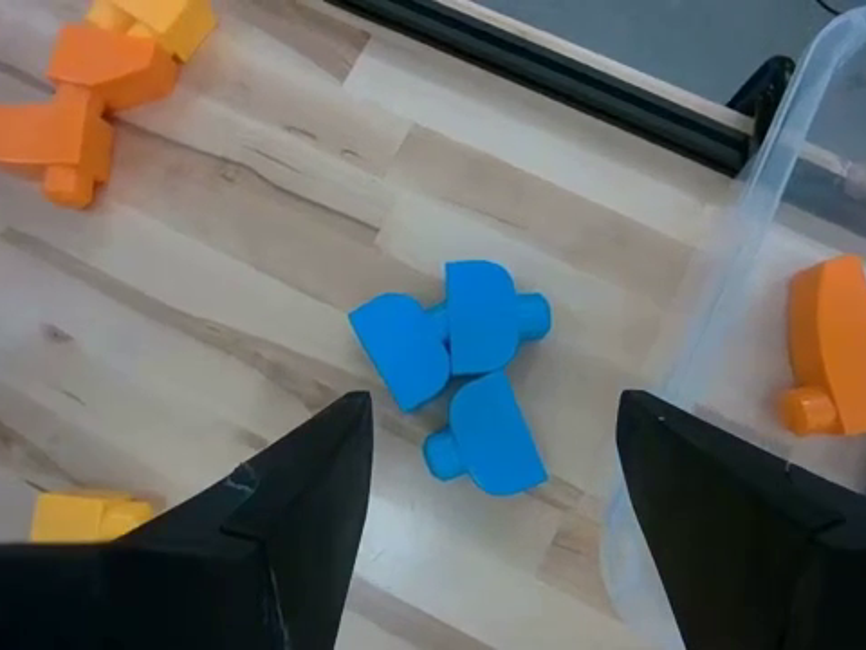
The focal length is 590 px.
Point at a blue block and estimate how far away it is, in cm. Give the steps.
Pixel: (486, 448)
Endpoints: (455, 394), (499, 495)
Span in the image = √((499 - 455)² + (495 - 394)²) = 110 px
Actual span ≈ 5.8 cm
Depth = focal length · actual span / span in the image = 590 · 5.8 / 110 = 31.1 cm
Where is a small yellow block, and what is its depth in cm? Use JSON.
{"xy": [78, 517], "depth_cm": 31.5}
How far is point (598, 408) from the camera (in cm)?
34.9
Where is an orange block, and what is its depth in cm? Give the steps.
Pixel: (847, 399)
Endpoints: (801, 273), (855, 434)
Span in the image = √((855 - 801)² + (434 - 273)²) = 170 px
Actual span ≈ 9.4 cm
Depth = focal length · actual span / span in the image = 590 · 9.4 / 170 = 32.6 cm
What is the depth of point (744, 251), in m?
0.214
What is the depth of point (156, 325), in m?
0.364
